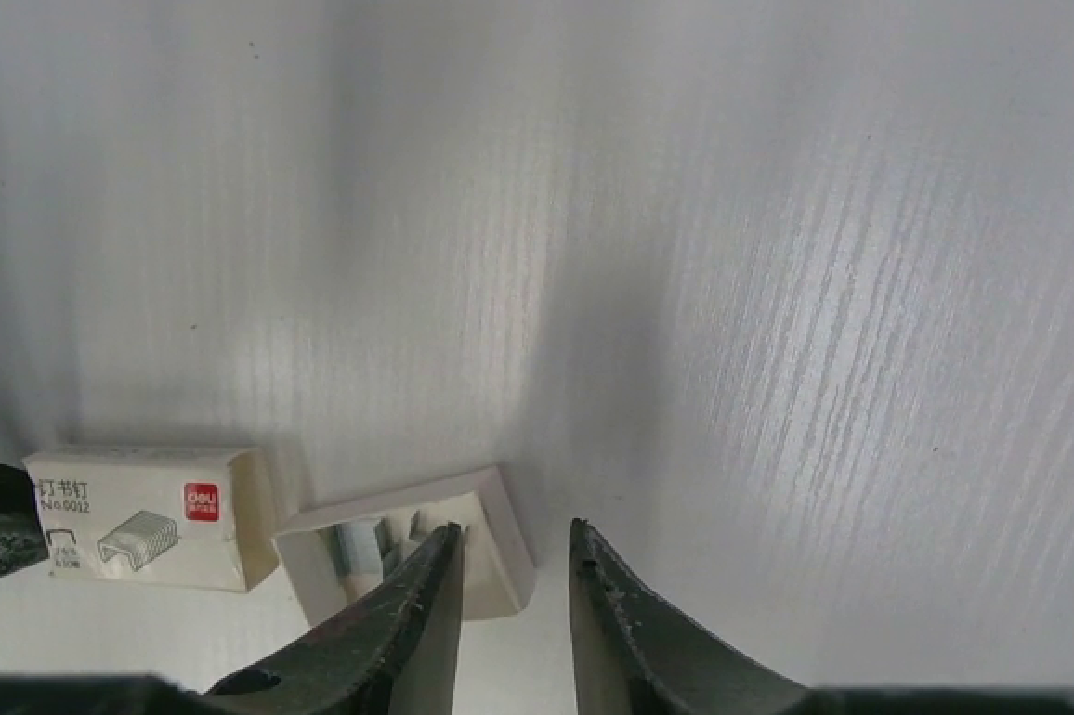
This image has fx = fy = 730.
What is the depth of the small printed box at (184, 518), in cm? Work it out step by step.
Physical size: about 5.4 cm
Edges: (39, 517), (273, 520)
Size in the image = sqrt((273 - 39)^2 + (520 - 517)^2) = 234 px
Depth = focal length * physical size / size in the image = 730 * 5.4 / 234 = 16.8 cm
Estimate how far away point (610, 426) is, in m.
0.156
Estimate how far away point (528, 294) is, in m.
0.150
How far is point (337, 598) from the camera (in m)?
0.176
